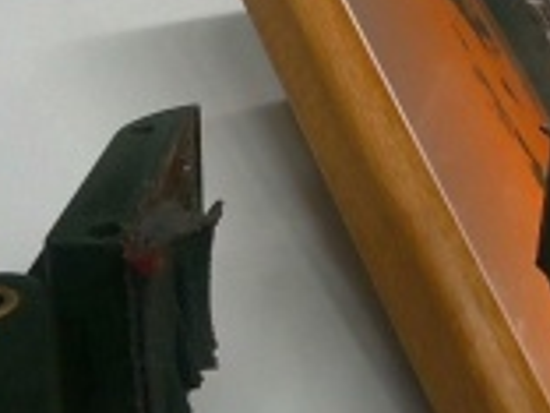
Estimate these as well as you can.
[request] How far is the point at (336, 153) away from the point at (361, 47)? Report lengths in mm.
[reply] about 25mm
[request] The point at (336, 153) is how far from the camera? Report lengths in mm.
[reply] about 166mm
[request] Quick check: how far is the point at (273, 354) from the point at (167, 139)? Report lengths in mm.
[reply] about 93mm
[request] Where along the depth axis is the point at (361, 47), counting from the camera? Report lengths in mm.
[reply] about 169mm
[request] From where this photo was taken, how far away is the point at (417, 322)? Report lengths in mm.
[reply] about 158mm
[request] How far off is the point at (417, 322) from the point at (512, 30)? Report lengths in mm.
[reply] about 84mm
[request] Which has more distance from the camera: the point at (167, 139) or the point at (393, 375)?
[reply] the point at (393, 375)
